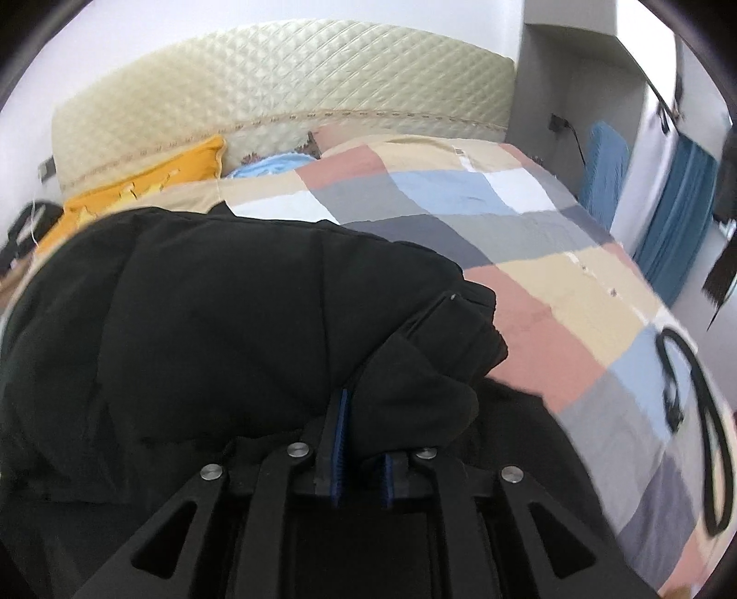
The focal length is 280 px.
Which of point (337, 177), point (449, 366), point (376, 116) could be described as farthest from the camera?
point (376, 116)

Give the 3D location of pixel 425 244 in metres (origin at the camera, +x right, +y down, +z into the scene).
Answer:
(0.094, -0.121, 0.424)

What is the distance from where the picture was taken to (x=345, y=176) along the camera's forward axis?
552mm

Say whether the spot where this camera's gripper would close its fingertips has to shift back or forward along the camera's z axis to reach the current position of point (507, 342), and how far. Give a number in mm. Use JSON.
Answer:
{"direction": "forward", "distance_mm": 166}

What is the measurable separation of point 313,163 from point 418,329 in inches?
25.57

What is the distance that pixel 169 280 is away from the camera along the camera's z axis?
118mm

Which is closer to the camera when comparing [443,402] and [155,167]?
[443,402]

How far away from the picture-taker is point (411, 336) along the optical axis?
105mm

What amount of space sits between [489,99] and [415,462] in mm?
1187

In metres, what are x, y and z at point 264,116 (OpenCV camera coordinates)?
(-0.299, -0.611, 0.638)

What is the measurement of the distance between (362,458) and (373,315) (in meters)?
0.057

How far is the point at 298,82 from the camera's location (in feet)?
1.946

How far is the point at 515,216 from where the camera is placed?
544 mm

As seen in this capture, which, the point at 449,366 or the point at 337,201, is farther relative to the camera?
the point at 337,201

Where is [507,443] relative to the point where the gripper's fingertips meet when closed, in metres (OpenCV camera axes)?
(0.103, 0.052, 0.043)

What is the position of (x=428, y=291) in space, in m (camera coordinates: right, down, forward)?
(0.027, -0.013, 0.120)

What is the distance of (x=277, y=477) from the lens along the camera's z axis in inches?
2.62

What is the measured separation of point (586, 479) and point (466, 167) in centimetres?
69.3

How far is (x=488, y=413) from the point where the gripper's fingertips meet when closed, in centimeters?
11.7

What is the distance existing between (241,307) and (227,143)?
2.738 feet

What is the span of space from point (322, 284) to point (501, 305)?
0.289 metres

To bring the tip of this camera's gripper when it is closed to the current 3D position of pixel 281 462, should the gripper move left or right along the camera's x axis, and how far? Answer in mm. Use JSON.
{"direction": "left", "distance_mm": 24}

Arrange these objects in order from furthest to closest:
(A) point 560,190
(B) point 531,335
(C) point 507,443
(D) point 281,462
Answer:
(A) point 560,190 > (B) point 531,335 > (C) point 507,443 > (D) point 281,462

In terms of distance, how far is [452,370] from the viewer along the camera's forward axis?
3.90 inches

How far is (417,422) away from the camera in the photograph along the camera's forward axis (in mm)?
88

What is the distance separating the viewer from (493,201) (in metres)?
0.571
